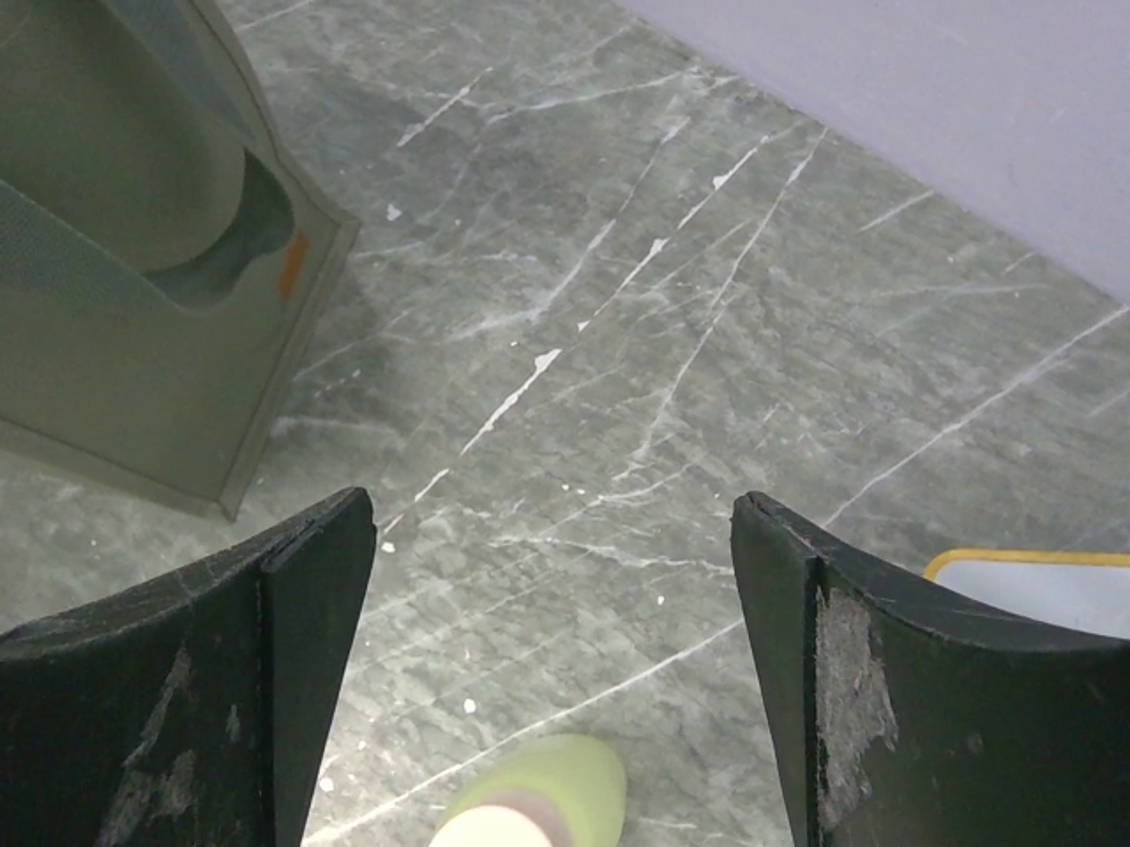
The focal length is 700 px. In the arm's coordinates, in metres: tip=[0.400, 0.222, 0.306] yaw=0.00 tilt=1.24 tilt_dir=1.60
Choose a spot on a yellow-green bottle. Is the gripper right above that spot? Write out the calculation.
Yellow-green bottle: pixel (555, 793)
Spot straight below the gripper: (617, 613)
Error right in the picture ~ -0.021 m
Error up in the picture ~ -0.081 m
Picture right, in the arm's axes = (cos(yaw), sin(yaw)) = (cos(0.00), sin(0.00)) = (1.000, 0.000)
Picture up, in the arm's axes = (-sin(yaw), cos(yaw)) = (0.000, 1.000)
Move = error right * picture right + error up * picture up = -0.021 * (1.000, 0.000) + (-0.081) * (0.000, 1.000) = (-0.021, -0.081) m
Goal = tip + move = (0.400, 0.222) + (-0.021, -0.081) = (0.379, 0.141) m
Length of the move = sqrt((-0.021)**2 + (-0.081)**2) = 0.084 m
Lined up (within 0.02 m)? 0.084 >= 0.02, so no
